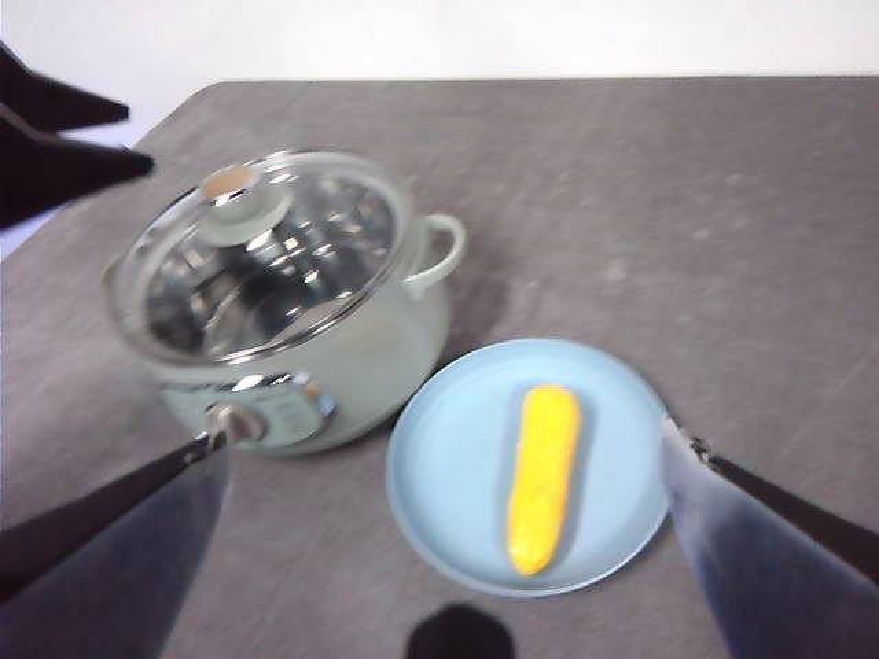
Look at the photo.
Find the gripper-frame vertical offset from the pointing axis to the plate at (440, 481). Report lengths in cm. down: 19.7 cm
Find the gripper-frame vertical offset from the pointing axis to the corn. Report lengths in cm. down: 16.3 cm
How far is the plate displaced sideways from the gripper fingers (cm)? left: 0.7 cm
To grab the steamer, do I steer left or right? left
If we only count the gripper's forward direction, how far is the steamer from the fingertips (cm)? 27.3 cm
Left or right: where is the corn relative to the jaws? right
